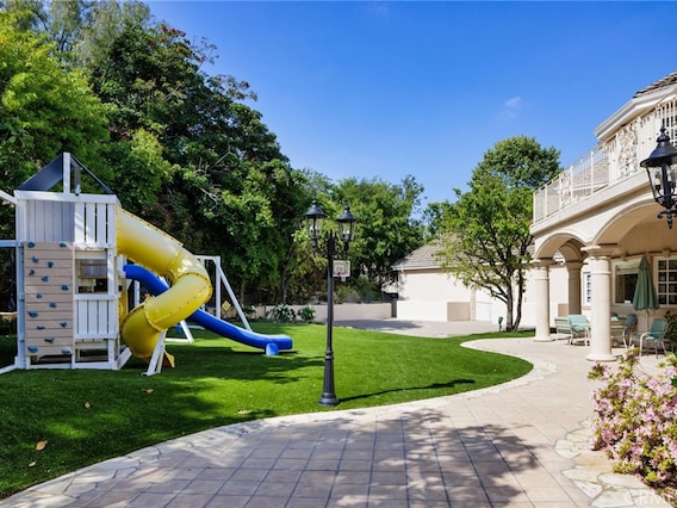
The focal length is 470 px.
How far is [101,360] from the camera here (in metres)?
9.79

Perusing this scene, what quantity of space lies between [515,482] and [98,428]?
4900 millimetres

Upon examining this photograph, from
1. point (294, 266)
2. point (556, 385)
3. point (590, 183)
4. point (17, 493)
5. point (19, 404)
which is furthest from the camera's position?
point (294, 266)

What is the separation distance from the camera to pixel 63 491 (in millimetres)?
4266

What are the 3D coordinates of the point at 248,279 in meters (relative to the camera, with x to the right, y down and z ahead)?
(-4.81, 1.37, 25.11)

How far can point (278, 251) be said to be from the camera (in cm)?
2417

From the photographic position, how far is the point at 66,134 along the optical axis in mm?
13532

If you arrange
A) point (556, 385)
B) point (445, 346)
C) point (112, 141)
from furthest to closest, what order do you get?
point (112, 141)
point (445, 346)
point (556, 385)

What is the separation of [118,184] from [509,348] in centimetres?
1486

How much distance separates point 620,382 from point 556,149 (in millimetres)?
43209

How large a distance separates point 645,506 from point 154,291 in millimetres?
10292

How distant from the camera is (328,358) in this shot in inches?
294

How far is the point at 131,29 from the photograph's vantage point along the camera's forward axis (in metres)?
21.9

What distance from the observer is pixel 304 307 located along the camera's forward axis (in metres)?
26.5

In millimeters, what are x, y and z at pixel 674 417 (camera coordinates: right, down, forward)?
(3277, 1601, 4582)

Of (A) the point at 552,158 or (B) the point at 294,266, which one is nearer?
(B) the point at 294,266

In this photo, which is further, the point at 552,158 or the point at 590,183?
the point at 552,158

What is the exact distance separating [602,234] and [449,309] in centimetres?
1683

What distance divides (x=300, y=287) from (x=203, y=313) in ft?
66.3

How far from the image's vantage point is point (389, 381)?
9.30 m

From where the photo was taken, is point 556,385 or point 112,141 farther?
point 112,141

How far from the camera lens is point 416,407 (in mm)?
7414

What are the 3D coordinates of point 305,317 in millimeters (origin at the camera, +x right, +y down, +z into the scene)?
(-1702, 3318, 24390)
